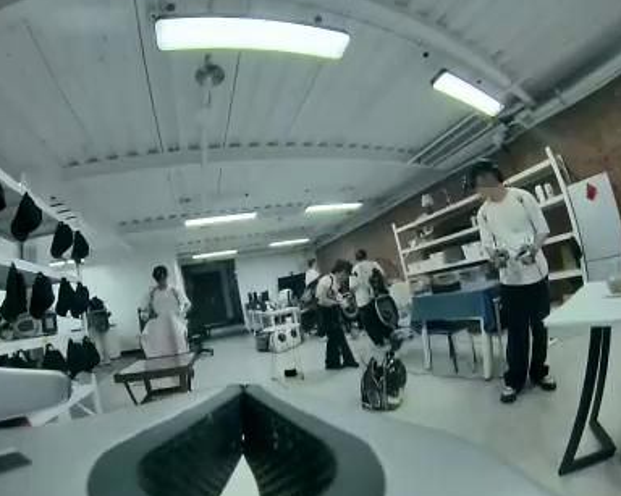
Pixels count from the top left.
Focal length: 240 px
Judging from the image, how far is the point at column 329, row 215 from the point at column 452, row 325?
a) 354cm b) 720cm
a) 354cm
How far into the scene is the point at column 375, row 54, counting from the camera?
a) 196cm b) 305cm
a) 196cm
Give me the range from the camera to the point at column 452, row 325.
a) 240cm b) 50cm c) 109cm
a) 240cm
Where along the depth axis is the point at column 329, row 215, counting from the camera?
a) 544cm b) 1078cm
a) 544cm
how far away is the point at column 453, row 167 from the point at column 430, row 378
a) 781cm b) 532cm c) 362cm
c) 362cm
